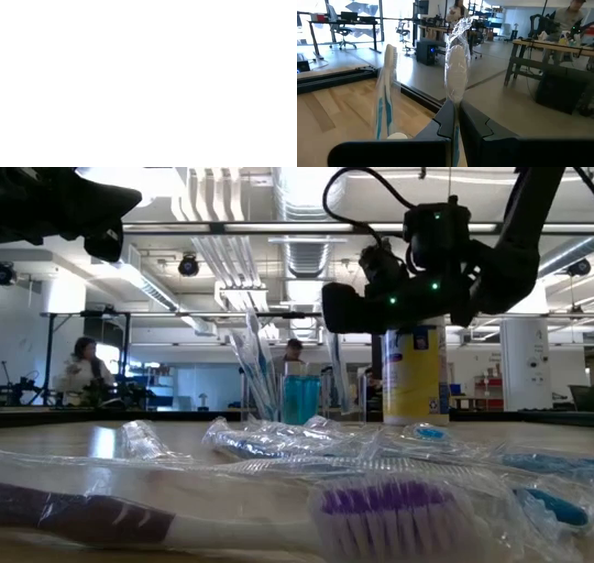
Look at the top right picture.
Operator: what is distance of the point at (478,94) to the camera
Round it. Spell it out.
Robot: two hundred thirty-one centimetres
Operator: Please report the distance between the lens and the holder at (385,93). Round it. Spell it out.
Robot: twenty centimetres
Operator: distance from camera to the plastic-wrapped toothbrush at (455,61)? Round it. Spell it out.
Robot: ten centimetres
